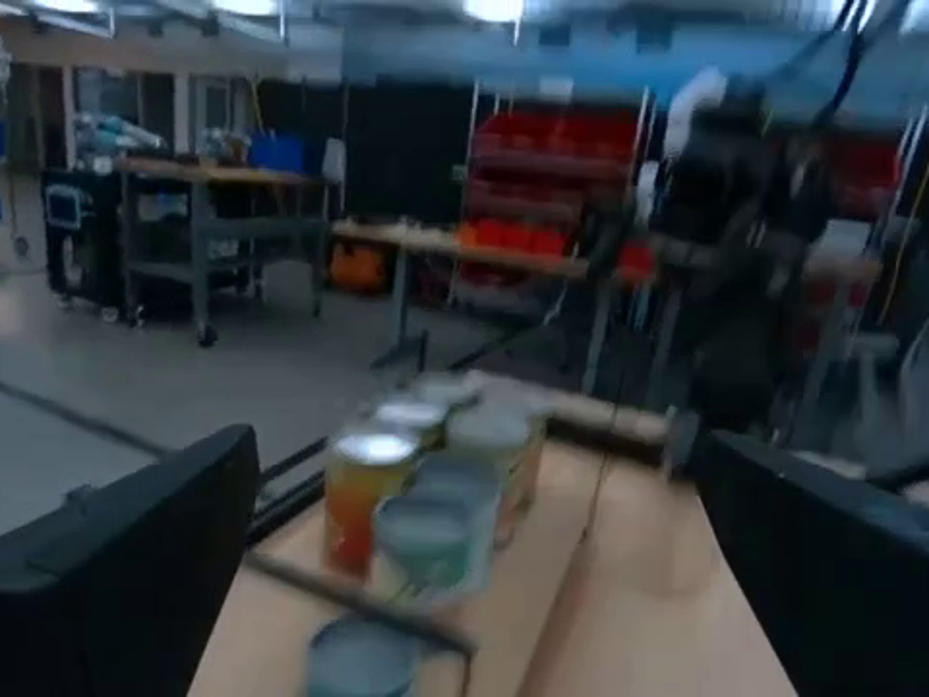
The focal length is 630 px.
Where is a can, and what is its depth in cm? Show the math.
Position in the image: (374, 454)
Opposite edges: (343, 572), (379, 427)
Span in pixels = √((379 − 343)² + (572 − 427)²) = 149 px
Actual span ≈ 10.8 cm
Distance = focal length × actual span / span in pixels = 630 × 10.8 / 149 = 45.7 cm
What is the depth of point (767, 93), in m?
0.499
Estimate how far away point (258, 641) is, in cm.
38.4
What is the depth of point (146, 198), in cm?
404.8
